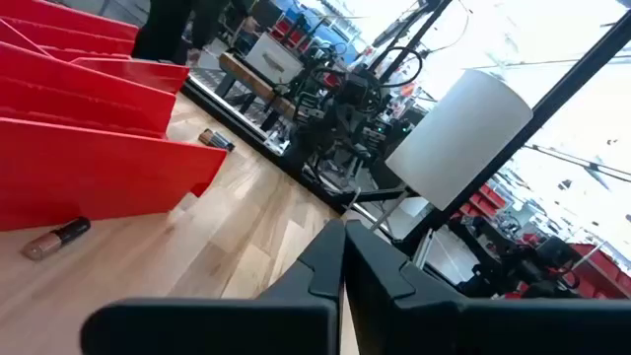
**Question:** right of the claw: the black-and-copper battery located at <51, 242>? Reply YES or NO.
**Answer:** NO

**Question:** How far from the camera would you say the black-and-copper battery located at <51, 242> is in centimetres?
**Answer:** Relative to the camera, the black-and-copper battery located at <51, 242> sits at a depth of 23.5 cm.

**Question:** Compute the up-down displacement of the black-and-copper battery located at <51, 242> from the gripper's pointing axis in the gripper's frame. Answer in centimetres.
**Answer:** Looking through the wrist camera, the vertical separation between the gripper's forward line and the black-and-copper battery located at <51, 242> is 6.8 cm down.

